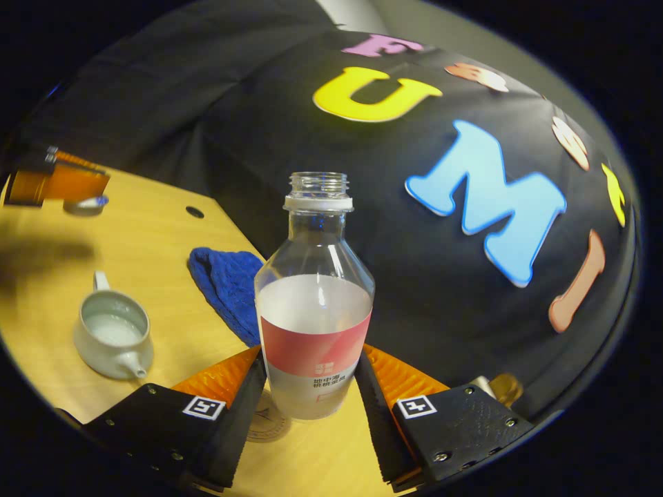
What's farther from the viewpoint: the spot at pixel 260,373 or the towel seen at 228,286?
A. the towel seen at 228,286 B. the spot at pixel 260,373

A

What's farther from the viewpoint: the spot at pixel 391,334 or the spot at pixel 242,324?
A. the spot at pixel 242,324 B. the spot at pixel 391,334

B

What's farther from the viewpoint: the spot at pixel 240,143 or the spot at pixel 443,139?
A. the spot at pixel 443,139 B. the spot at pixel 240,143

B

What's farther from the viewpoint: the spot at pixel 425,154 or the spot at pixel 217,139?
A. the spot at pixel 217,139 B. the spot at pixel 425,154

A

